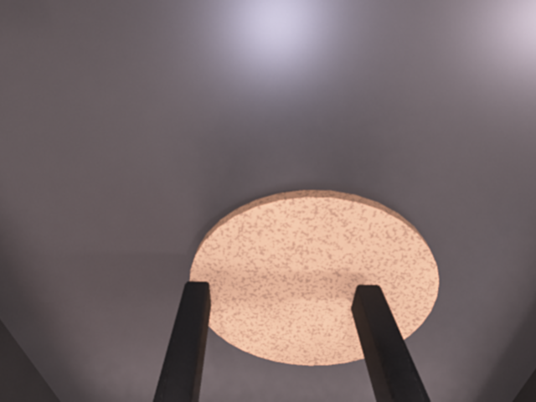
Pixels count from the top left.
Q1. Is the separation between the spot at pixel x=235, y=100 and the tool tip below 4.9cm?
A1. nope

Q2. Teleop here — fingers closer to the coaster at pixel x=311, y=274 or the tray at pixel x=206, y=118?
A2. the coaster

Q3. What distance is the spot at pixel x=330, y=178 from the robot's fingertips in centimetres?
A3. 4.3cm

